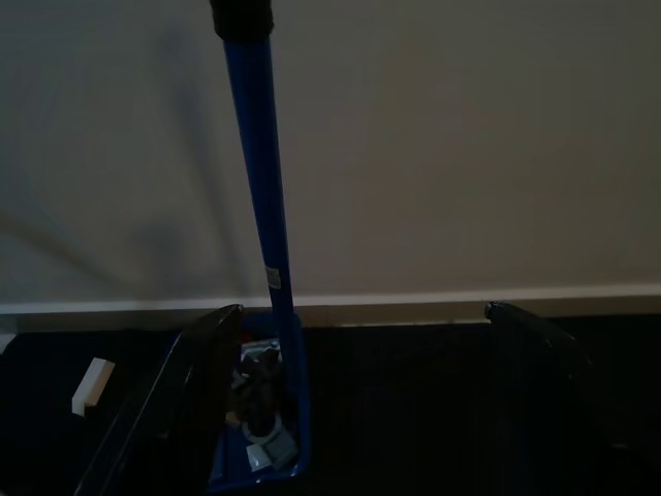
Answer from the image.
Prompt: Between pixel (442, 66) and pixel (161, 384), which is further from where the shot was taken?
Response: Between pixel (161, 384) and pixel (442, 66), the greater distance from the camera belongs to pixel (442, 66).

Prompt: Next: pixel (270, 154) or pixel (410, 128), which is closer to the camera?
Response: Comparing how far pixel (270, 154) and pixel (410, 128) are from the camera, the nearer is pixel (270, 154).

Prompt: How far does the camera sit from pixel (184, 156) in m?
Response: Pixel (184, 156) sits 0.408 meters from the camera.

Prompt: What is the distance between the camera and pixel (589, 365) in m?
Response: The distance between the camera and pixel (589, 365) comes out to 0.076 meters.

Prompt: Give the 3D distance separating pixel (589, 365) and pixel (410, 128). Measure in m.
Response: Going straight from pixel (589, 365) to pixel (410, 128) covers 0.344 meters.

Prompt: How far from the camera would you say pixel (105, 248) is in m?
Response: From the lens, pixel (105, 248) is about 0.542 meters away.

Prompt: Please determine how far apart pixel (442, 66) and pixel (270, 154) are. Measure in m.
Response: Measured point to point, pixel (442, 66) and pixel (270, 154) are 0.207 meters apart.

